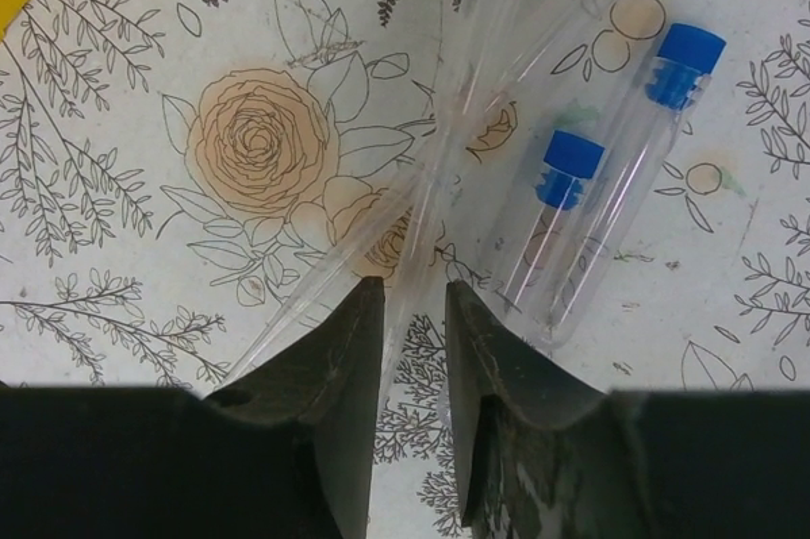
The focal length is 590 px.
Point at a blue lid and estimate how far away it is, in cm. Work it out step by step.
Position in the image: (691, 46)
Opposite edges: (665, 36), (718, 57)
Size in the image = sqrt((718 - 665)**2 + (57 - 36)**2) = 57 px
Real size ~ 1.2 cm
Distance = focal length * real size / size in the image = 590 * 1.2 / 57 = 12.4 cm
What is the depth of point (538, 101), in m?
0.143
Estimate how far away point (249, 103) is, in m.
0.151
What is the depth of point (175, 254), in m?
0.163
